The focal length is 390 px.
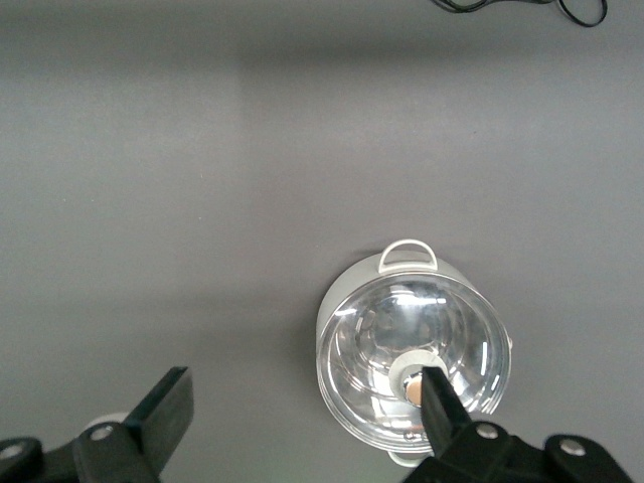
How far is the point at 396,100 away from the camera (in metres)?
0.554

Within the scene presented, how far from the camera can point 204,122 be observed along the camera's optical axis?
0.560 metres

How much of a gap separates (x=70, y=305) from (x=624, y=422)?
0.907m

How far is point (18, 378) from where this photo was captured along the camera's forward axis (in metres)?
0.623

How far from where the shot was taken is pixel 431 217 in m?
0.579

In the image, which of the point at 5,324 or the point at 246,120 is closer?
the point at 246,120

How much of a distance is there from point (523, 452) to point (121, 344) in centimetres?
64.3

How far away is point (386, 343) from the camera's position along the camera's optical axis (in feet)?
1.931

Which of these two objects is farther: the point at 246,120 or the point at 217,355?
the point at 217,355

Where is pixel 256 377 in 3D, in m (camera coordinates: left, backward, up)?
(0.110, -0.621, -0.215)

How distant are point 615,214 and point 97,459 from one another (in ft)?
2.275

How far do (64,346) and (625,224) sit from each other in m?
0.887

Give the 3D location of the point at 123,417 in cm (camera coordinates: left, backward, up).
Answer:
(32.7, -62.7, -28.3)

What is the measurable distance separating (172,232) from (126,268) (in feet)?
0.305

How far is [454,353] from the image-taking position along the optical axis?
22.08 inches

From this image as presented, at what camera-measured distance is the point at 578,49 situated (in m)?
0.542

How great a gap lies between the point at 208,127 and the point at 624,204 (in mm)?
623

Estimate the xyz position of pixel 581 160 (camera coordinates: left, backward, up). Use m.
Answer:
(-0.375, -0.564, 0.121)

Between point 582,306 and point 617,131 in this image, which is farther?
point 582,306

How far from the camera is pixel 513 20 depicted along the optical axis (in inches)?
21.14

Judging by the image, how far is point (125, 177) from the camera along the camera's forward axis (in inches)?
22.57
